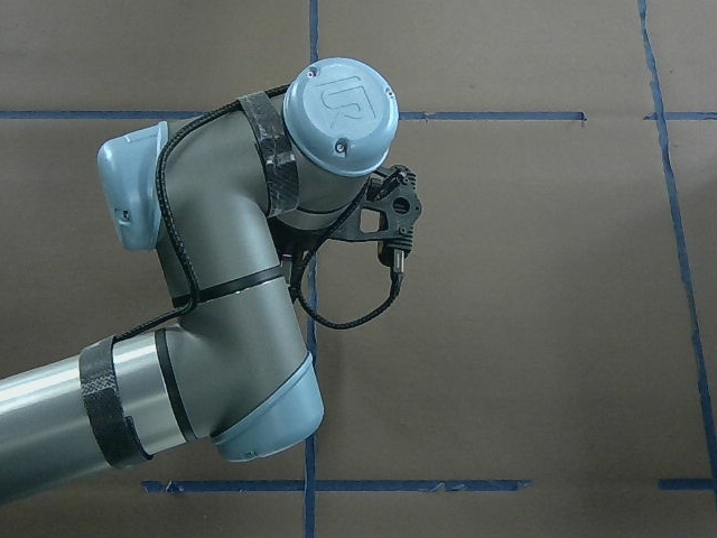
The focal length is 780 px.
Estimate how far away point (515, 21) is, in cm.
94.3
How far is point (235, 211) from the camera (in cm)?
49.4
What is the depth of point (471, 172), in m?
0.880
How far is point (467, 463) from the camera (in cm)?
76.5
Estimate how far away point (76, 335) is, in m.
0.806
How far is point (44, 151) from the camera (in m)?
0.883
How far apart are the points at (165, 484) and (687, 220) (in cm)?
61.3
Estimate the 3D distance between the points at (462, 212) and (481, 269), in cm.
6.6
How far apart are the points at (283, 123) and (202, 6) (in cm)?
49.4
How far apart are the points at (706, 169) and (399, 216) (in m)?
0.427
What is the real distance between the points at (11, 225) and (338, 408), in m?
0.404
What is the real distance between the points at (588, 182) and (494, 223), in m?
0.120
